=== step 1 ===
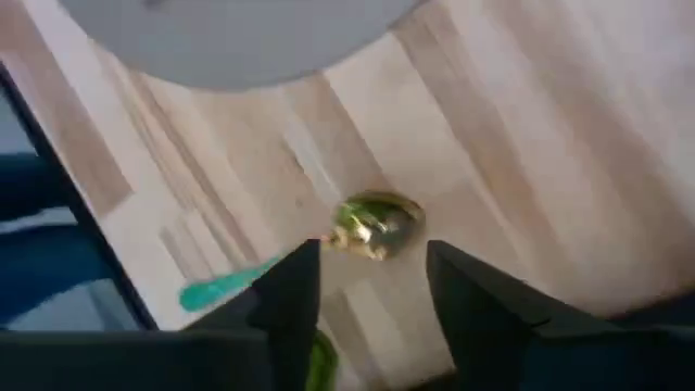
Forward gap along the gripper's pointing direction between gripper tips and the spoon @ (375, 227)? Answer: 3.5 inches
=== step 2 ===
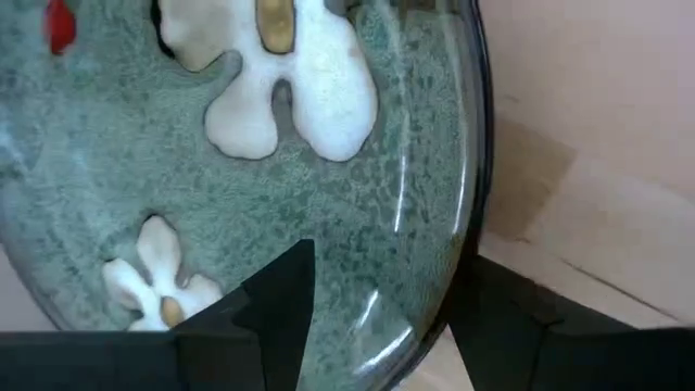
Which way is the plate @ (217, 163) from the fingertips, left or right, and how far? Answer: left: 2.2 inches
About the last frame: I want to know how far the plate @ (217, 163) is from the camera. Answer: 5.1 inches
